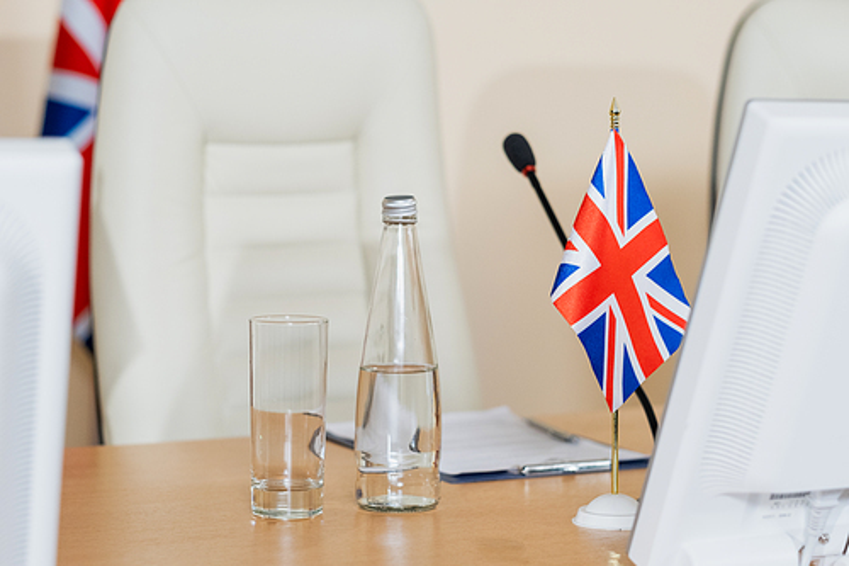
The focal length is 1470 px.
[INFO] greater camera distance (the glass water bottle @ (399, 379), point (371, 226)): point (371, 226)
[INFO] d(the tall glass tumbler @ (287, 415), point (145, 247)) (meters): 0.57
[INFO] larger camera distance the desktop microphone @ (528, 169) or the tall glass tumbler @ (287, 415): desktop microphone
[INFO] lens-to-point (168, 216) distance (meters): 1.58
